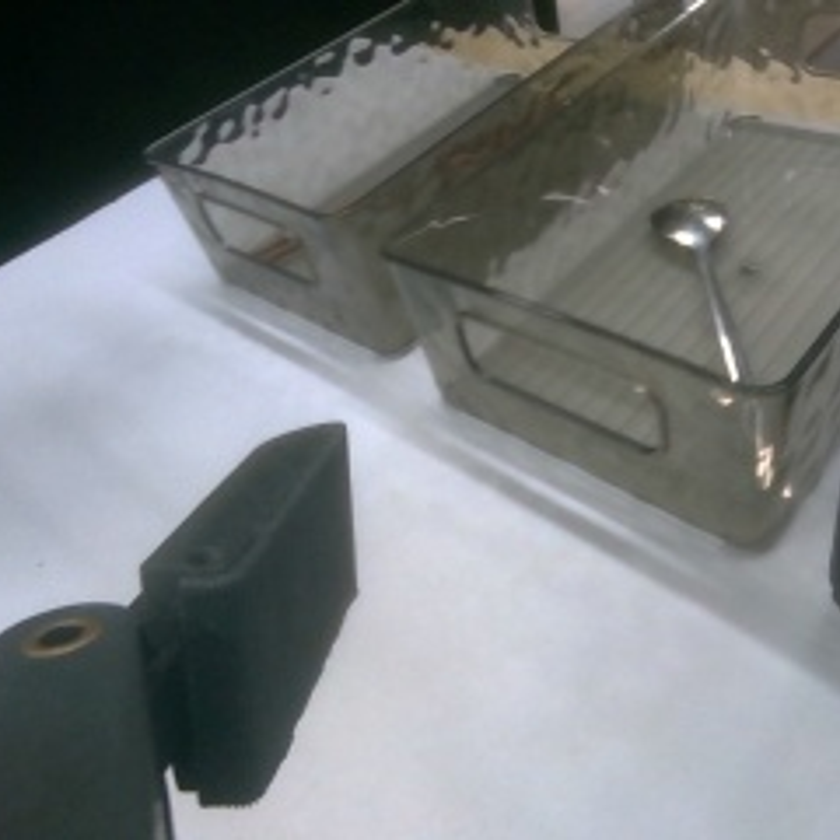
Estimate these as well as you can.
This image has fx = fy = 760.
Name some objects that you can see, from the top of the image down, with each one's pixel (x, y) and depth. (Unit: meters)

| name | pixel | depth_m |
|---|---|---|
| clear gray plastic bin | [292, 187] | 0.440 |
| metal spoon | [691, 225] | 0.367 |

